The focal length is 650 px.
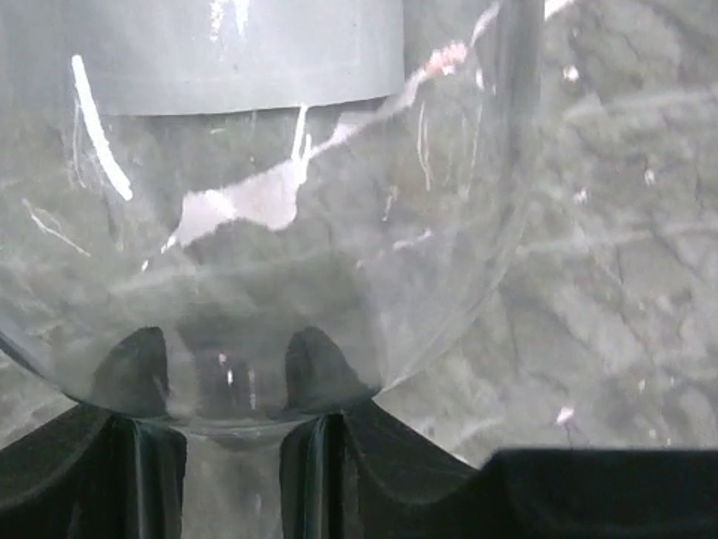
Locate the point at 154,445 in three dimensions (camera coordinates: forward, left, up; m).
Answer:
(0.118, 0.039, -0.033)

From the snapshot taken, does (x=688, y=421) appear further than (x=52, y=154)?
Yes

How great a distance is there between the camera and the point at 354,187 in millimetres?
150

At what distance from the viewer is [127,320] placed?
14.8cm

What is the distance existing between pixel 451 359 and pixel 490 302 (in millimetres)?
16

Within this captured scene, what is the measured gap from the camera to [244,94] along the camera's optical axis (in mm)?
142

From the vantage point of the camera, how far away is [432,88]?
14.8cm

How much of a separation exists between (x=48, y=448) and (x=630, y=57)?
5.53 inches

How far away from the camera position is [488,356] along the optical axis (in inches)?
6.33

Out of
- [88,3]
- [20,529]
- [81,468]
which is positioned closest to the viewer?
[20,529]

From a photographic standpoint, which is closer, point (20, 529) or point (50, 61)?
point (20, 529)

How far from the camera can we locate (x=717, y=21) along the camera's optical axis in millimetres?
150

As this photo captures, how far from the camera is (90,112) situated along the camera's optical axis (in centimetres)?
14.0

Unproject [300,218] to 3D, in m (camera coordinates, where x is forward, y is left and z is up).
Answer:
(0.149, 0.014, 0.012)

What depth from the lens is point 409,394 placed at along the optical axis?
0.532ft

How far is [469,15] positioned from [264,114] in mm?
49

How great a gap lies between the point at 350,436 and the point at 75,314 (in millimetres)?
90

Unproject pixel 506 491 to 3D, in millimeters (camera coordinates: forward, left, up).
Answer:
(35, -8, -12)

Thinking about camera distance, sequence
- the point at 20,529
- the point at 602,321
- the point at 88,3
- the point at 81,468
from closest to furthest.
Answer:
1. the point at 20,529
2. the point at 81,468
3. the point at 88,3
4. the point at 602,321

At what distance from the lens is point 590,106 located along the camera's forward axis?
15.2 centimetres

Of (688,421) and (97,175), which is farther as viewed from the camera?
(688,421)

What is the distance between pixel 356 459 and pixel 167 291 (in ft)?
0.265

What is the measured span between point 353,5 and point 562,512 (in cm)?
13.0
